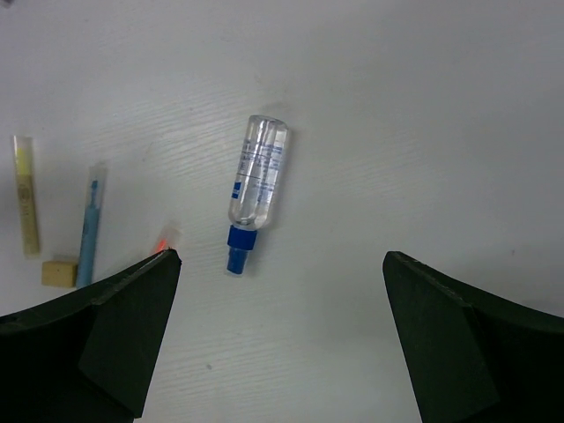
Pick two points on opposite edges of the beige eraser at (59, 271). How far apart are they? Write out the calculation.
Real size ≈ 2.4 cm
Edge pixels: (58, 287), (60, 261)
Size in the image = √((60 − 58)² + (287 − 261)²) = 26 px
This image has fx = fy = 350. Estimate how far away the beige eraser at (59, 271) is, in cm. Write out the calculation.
Depth = focal length × real size ÷ size in the image = 350 × 2.4 ÷ 26 = 32.3 cm
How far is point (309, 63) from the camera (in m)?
0.29
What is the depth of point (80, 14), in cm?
31.8
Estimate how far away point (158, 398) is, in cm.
31.8
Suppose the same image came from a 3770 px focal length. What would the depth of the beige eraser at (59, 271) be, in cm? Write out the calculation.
Depth = focal length × real size ÷ size in the image = 3770 × 2.4 ÷ 26 = 348.0 cm
